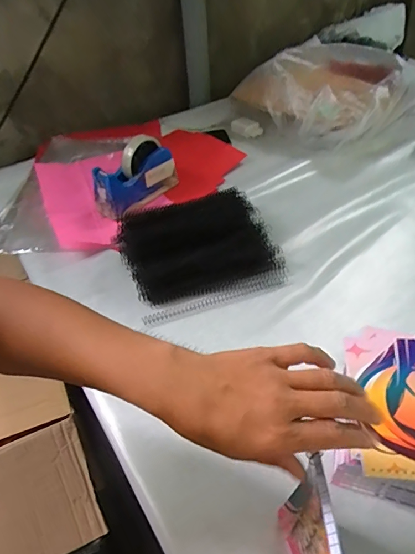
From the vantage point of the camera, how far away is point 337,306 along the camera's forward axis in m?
0.593

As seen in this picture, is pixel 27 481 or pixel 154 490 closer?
pixel 154 490

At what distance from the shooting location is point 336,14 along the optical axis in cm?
127.1

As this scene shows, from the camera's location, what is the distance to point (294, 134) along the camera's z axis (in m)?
0.906

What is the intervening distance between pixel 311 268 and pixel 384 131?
40.8 centimetres

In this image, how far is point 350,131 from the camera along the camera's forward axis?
2.800ft

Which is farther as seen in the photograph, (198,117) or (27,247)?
(198,117)

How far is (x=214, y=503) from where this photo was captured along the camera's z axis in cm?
43.3

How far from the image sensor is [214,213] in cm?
65.9

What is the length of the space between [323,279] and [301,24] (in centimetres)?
93.2

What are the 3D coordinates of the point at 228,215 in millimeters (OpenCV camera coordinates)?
(33, -95, 661)

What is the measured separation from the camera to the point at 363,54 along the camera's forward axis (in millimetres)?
944

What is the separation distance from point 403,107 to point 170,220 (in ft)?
1.933

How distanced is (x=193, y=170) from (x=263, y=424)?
2.108 ft

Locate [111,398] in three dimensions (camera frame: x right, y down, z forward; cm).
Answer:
(-11.0, 13.9, 48.9)

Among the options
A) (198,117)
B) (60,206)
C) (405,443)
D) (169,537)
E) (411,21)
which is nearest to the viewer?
(405,443)

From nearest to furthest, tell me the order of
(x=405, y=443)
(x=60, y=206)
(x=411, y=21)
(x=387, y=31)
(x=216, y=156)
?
(x=405, y=443) < (x=60, y=206) < (x=216, y=156) < (x=387, y=31) < (x=411, y=21)

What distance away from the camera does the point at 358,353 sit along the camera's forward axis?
439 millimetres

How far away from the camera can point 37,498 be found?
593 millimetres

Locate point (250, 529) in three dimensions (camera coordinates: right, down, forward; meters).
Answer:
(0.042, 0.242, 0.408)

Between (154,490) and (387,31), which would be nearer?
(154,490)

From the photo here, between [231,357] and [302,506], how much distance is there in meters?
0.176

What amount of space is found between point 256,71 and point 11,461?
0.889 meters
